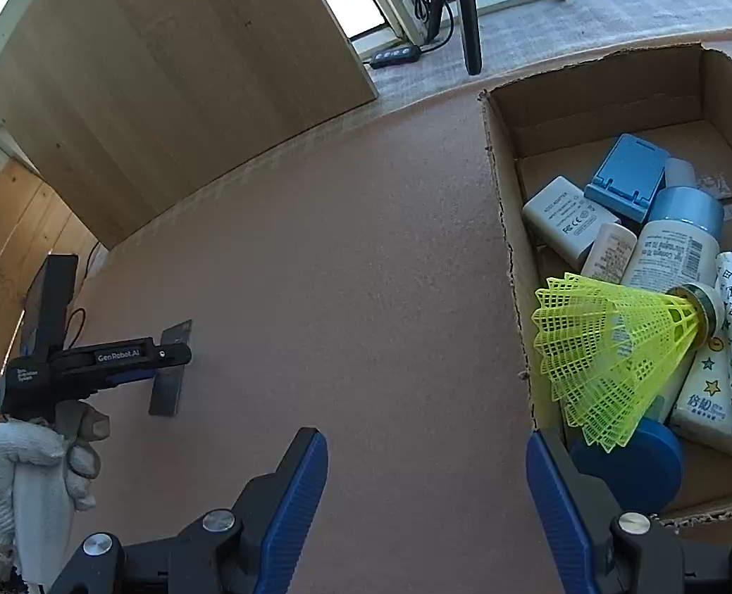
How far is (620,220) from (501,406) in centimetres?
12.2

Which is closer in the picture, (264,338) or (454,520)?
(454,520)

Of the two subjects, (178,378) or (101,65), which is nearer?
(178,378)

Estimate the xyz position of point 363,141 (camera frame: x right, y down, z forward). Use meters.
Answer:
(-0.006, -0.153, 0.411)

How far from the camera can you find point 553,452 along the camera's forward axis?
92 mm

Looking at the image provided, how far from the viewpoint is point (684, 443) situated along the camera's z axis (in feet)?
0.487

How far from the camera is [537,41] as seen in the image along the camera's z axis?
376 mm

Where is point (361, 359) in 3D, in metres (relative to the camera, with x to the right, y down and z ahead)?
(-0.003, 0.040, 0.277)

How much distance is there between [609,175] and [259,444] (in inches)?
11.18

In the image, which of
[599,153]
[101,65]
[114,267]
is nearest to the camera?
[599,153]

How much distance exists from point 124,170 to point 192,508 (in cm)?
49.7

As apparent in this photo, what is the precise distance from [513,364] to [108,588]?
0.210 meters

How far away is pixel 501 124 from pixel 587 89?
2.55 inches

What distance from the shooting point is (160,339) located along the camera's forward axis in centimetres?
42.9

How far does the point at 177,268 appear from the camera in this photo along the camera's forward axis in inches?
19.05

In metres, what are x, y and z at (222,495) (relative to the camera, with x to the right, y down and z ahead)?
(-0.108, 0.141, 0.280)

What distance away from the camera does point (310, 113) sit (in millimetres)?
475

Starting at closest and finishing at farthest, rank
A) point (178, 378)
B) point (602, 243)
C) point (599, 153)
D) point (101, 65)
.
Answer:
point (602, 243) → point (599, 153) → point (178, 378) → point (101, 65)

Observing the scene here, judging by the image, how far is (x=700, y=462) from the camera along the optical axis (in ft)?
0.459

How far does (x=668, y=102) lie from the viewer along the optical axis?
0.735 ft

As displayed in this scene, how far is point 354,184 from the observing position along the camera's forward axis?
378mm

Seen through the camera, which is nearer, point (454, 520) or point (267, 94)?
point (454, 520)

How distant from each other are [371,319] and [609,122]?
21.5cm
